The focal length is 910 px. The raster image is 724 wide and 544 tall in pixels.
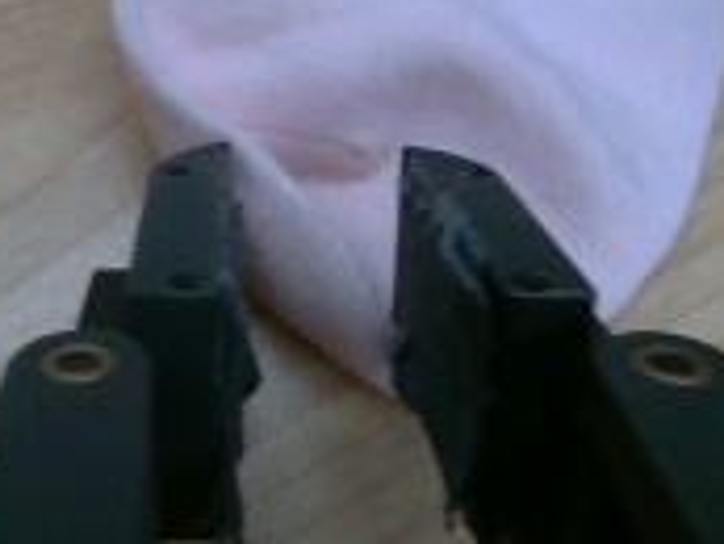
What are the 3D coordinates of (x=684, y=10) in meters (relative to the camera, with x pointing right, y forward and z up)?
(0.047, 0.142, 0.039)

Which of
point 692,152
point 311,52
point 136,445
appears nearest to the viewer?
point 136,445

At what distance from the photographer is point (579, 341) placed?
77mm

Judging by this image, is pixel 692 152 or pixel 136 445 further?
pixel 692 152

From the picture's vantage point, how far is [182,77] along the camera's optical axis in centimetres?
10.2

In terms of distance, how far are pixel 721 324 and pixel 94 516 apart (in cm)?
9.5

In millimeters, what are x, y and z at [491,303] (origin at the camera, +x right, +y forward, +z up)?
(10, 77, -2)

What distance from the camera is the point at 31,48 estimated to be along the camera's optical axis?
118mm

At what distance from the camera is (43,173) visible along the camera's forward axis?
0.11m

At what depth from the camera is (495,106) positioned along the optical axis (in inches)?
4.26

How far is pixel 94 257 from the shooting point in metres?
0.11

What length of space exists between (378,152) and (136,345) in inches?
1.84

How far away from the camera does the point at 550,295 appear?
75 mm

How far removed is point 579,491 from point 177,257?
0.125 ft

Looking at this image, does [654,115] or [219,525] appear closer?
[219,525]

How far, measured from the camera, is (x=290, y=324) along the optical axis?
10.1cm

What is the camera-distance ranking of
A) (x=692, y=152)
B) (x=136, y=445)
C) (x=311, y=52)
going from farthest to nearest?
(x=692, y=152) > (x=311, y=52) > (x=136, y=445)

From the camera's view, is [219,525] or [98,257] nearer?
[219,525]

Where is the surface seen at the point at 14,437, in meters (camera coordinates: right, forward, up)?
(-0.024, 0.060, -0.011)

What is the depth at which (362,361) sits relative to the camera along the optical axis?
103 millimetres

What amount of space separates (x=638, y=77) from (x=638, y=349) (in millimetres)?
58

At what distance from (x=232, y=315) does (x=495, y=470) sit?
0.03 meters

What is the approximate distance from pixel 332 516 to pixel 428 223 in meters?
0.04
